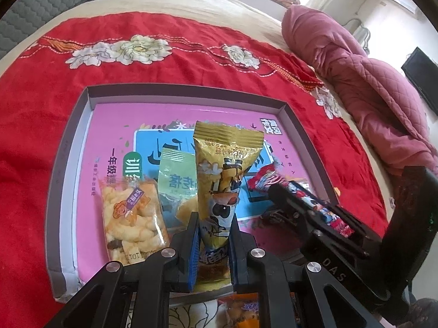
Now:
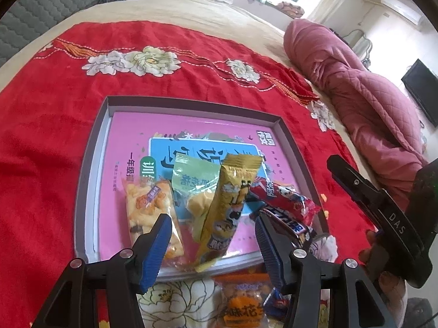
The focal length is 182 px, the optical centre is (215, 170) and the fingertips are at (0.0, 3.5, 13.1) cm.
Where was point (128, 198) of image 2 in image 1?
[104, 205]
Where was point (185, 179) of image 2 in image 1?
[175, 180]
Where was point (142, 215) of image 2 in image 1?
[121, 227]
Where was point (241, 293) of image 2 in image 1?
[250, 315]
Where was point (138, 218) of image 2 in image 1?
[116, 230]
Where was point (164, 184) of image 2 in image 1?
[149, 185]
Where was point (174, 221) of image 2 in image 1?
[163, 231]
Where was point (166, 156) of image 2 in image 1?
[154, 151]
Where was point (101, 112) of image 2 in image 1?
[80, 104]
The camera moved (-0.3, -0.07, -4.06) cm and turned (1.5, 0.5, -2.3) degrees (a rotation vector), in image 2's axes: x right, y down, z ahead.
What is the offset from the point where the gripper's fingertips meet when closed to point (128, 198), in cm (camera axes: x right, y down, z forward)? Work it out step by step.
In image 1: (104, 205)
Lens distortion: too large to triangulate
Depth ~ 15.4 cm
Right of the camera ~ -8.0 cm
Down from the camera ~ 2.6 cm
Offset = (right, down, depth) - fingertips = (-8.0, 2.6, 15.4) - (0.0, 3.5, 13.1) = (-8.0, -0.9, 2.3) cm
Is that point where the fingertips would close? no
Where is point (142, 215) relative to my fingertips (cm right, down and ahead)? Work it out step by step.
In image 1: (121, 227)
Lens distortion: too large to triangulate
Depth ~ 15.0 cm
Right of the camera ~ -6.4 cm
Down from the camera ~ 4.0 cm
Offset = (right, down, depth) - fingertips = (-6.4, 4.0, 15.0) - (0.0, 3.5, 13.1) = (-6.4, 0.5, 1.9) cm
Is that point where the fingertips would close? no
